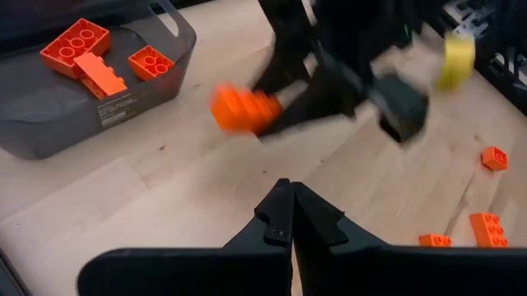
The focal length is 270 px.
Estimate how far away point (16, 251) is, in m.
0.215
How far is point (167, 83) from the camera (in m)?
0.285
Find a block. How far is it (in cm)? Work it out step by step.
Position in the image: (85, 38)
Opposite edges: (55, 70), (97, 25)
Size in the image = sqrt((97 - 55)**2 + (70 - 25)**2) = 62 px
Actual size ~ 6.7 cm
Depth = focal length * actual size / size in the image = 270 * 6.7 / 62 = 29.2 cm
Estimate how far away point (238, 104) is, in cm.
19.6
